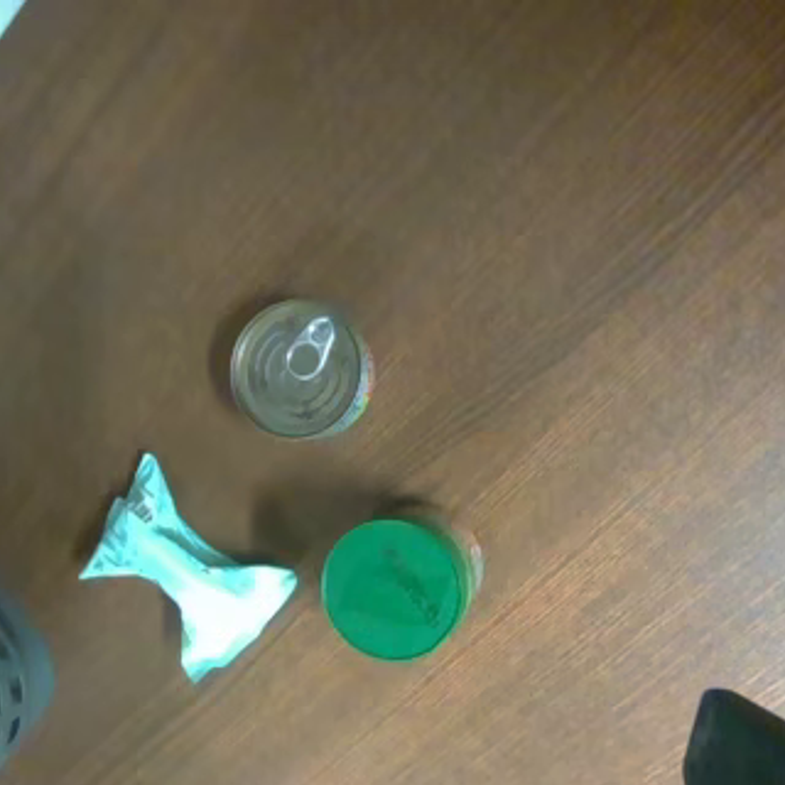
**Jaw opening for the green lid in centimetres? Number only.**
6.8

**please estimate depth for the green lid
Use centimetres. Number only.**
36.4

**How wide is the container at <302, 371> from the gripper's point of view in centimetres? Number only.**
7.8

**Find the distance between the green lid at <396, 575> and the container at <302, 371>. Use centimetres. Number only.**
12.8

